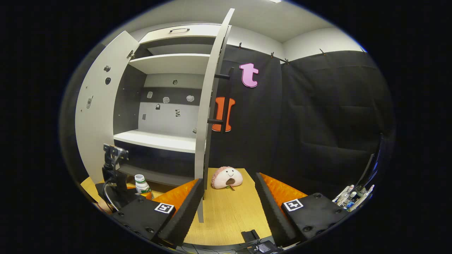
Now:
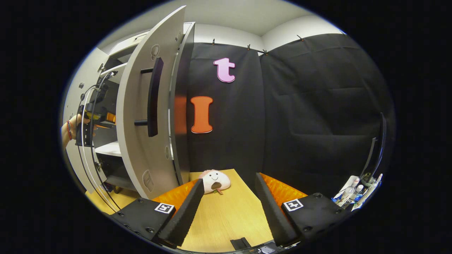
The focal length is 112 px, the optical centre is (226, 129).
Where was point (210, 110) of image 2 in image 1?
[232, 111]
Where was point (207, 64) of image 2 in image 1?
[234, 67]
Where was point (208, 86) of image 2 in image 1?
[233, 88]
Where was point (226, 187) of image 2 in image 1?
[238, 184]
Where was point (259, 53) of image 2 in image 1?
[281, 62]
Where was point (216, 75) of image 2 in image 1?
[241, 79]
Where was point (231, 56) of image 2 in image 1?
[255, 62]
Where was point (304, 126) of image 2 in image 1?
[314, 136]
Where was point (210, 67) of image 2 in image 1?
[236, 70]
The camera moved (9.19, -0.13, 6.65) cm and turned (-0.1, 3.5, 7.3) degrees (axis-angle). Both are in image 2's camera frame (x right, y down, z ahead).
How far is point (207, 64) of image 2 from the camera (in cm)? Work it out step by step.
Same point in image 1: (234, 67)
Lens distortion: too large to triangulate
Depth by eye ≈ 78.8 cm
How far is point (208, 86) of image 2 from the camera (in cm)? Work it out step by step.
Same point in image 1: (233, 88)
Lens distortion: too large to triangulate
Depth by eye ≈ 81.3 cm
